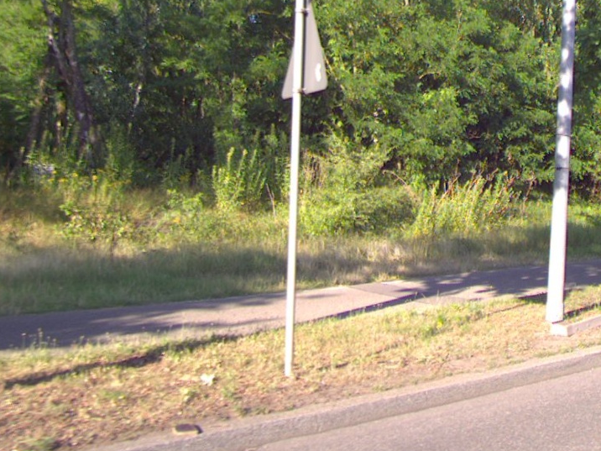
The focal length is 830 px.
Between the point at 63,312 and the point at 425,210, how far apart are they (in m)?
10.5

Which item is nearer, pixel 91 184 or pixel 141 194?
pixel 91 184

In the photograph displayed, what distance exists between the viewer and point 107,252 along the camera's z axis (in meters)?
11.9

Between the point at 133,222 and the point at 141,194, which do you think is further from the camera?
the point at 141,194

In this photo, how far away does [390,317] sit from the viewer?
857 centimetres

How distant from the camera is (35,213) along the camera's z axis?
1529 centimetres

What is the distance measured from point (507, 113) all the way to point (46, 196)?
43.2 ft

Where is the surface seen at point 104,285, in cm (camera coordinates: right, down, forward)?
(-230, 67, 1025)

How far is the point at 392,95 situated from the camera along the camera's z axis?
20.2m

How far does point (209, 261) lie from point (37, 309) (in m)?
3.43

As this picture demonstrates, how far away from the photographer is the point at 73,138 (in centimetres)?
1812

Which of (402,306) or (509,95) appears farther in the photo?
(509,95)

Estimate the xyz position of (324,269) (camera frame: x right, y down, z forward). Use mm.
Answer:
(369, 610, 12233)

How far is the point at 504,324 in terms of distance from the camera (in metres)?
8.38

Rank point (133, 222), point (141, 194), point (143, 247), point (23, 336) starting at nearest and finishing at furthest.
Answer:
point (23, 336) → point (143, 247) → point (133, 222) → point (141, 194)

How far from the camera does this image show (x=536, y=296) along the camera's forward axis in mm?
10390

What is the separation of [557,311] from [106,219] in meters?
9.03

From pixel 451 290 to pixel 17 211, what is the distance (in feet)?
27.5

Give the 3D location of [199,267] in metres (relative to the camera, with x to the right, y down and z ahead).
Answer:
(-1.40, 0.56, 11.99)

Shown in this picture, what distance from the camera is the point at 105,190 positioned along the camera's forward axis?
17.0 meters

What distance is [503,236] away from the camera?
16497 mm

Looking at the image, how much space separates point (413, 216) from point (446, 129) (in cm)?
259

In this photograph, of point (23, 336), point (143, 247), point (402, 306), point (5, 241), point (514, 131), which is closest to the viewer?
point (23, 336)
